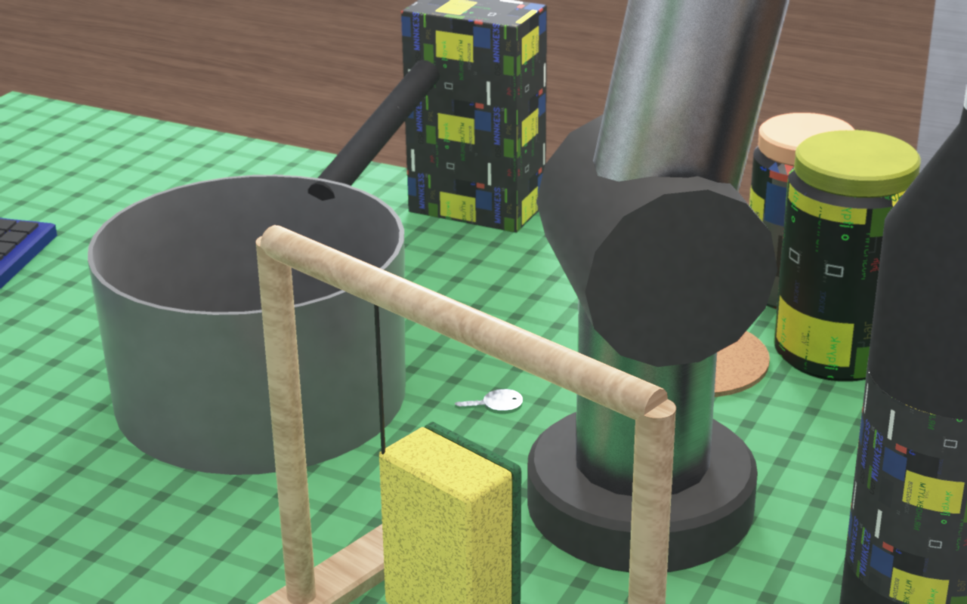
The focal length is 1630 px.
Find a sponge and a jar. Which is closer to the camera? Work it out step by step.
Sponge: pixel (449, 521), depth ~ 76.3 cm
Jar: pixel (836, 248), depth ~ 104.3 cm
Comparison: 76.3 < 104.3
Closer: sponge
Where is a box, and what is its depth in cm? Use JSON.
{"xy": [477, 110], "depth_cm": 126.3}
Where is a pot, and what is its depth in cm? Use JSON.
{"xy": [217, 360], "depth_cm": 96.4}
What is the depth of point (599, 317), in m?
0.837
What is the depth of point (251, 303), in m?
1.164
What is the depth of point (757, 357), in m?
1.116
